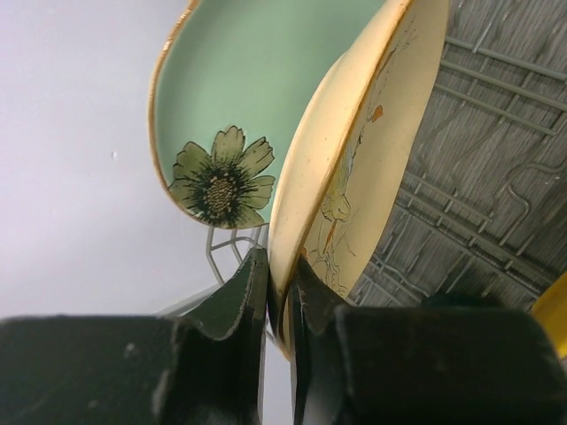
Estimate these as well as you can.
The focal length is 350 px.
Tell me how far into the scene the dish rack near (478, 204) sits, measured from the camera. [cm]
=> 26.2 cm
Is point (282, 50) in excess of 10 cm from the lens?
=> yes
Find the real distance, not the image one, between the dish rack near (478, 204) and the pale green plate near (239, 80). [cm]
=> 19.6 cm
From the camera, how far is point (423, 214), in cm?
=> 29.4 cm
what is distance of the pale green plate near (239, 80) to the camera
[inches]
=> 8.1 in
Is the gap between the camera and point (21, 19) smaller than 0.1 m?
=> no
